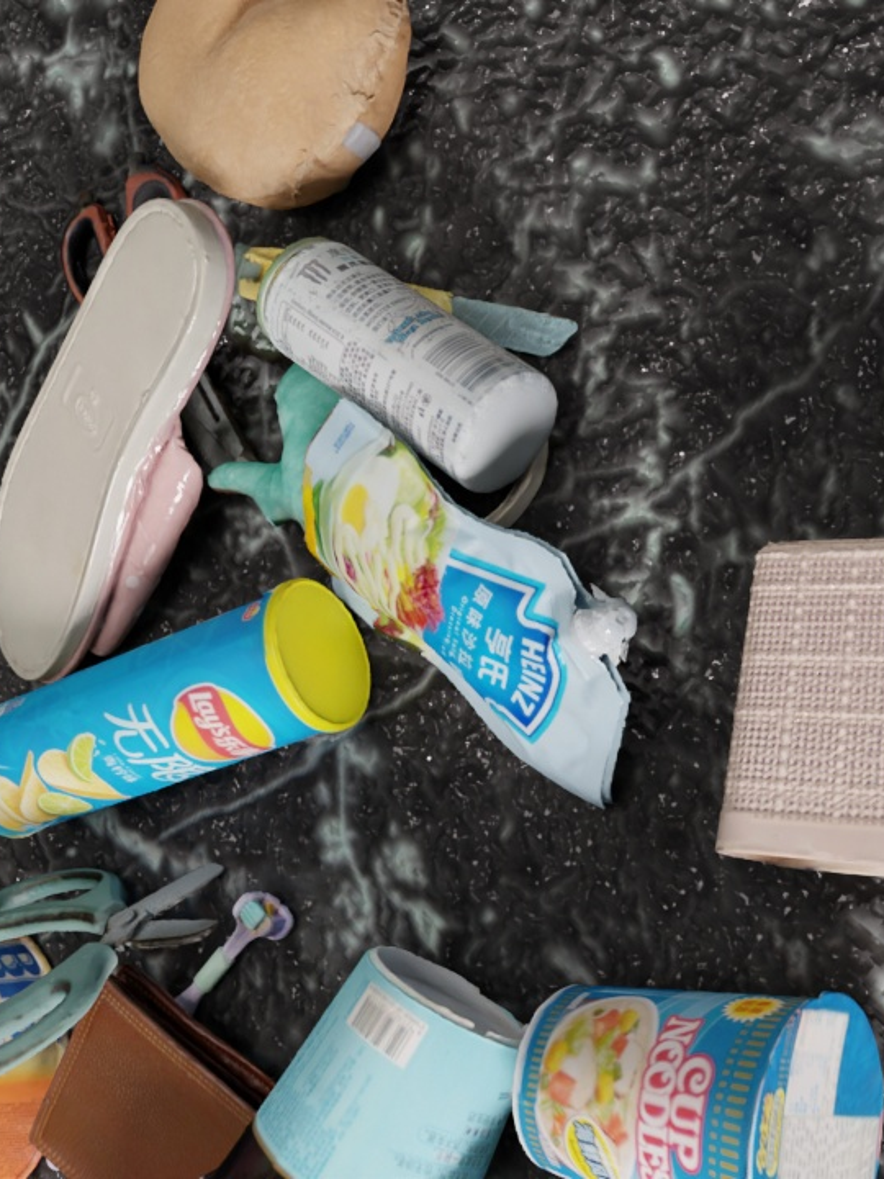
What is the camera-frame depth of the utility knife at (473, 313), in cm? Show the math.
Opposite edges: (236, 255), (573, 337)
True size across the line of sight: about 16.8 cm
Apparent size = sqrt((573 - 236)^2 + (337 - 255)^2) = 347 px
Focal length: about 1500 px
Depth = focal length * true size / apparent size = 1500 * 16.8 / 347 = 72.6 cm
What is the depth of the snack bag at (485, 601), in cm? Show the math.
Opposite edges: (307, 446), (624, 730)
True size across the line of sight: about 18.0 cm
Apparent size = sqrt((624 - 307)^2 + (730 - 446)^2) = 426 px
Depth = focal length * true size / apparent size = 1500 * 18.0 / 426 = 63.4 cm
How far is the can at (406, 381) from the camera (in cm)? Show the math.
Opposite edges: (274, 260), (539, 455)
True size across the line of sight: about 14.6 cm
Apparent size = sqrt((539 - 274)^2 + (455 - 260)^2) = 329 px
Depth = focal length * true size / apparent size = 1500 * 14.6 / 329 = 66.6 cm
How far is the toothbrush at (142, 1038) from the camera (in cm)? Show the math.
Opposite edges: (261, 892), (108, 1178)
True size across the line of sight: about 15.6 cm
Apparent size = sqrt((261 - 108)^2 + (1178 - 892)^2) = 324 px
Depth = focal length * true size / apparent size = 1500 * 15.6 / 324 = 72.2 cm
